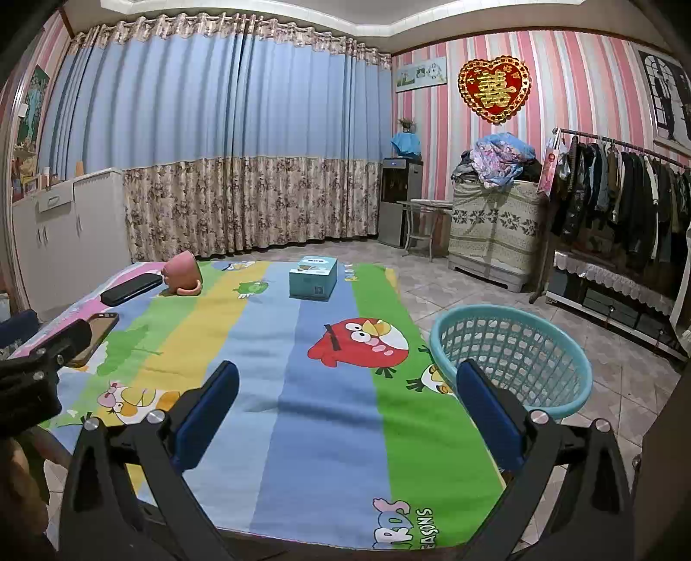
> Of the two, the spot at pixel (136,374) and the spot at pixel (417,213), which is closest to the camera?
spot at pixel (136,374)
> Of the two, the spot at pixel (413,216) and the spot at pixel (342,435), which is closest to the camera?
spot at pixel (342,435)
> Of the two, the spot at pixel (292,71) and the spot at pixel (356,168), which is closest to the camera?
spot at pixel (292,71)
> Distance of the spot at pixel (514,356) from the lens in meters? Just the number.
0.40
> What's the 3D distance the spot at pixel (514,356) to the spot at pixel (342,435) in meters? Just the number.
0.36
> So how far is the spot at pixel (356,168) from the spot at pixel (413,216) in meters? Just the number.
0.87
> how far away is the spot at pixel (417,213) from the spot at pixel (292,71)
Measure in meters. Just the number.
2.08
